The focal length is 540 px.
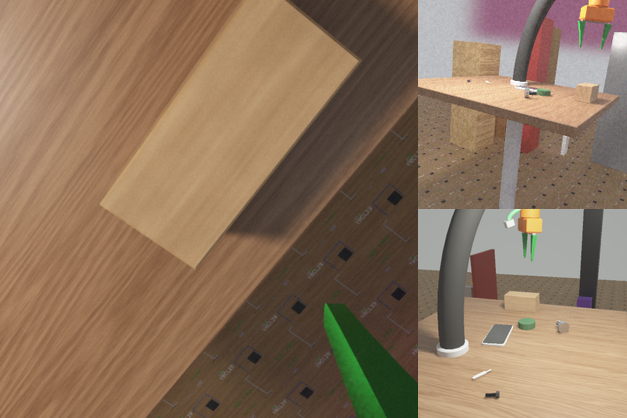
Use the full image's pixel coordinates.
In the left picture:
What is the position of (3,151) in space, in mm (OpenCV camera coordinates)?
(-122, -34, 319)

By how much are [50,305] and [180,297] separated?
8.4cm

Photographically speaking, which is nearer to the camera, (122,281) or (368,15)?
(368,15)

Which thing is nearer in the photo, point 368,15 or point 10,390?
point 368,15

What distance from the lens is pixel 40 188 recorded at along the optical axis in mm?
326

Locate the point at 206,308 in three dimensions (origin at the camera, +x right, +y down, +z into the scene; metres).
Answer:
(-0.001, 0.064, 0.353)

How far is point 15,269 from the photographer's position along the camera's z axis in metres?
0.341

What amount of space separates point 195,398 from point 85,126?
125.2 centimetres

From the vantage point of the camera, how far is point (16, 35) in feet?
0.987

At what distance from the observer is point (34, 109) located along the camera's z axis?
1.026ft

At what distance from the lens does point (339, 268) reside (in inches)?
52.95

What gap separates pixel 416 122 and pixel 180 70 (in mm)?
1065

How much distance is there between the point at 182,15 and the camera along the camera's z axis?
0.301m

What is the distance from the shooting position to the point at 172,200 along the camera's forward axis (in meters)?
0.264

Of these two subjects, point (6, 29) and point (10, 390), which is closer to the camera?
point (6, 29)

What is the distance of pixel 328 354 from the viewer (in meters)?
1.413

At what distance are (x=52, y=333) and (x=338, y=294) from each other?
3.626ft
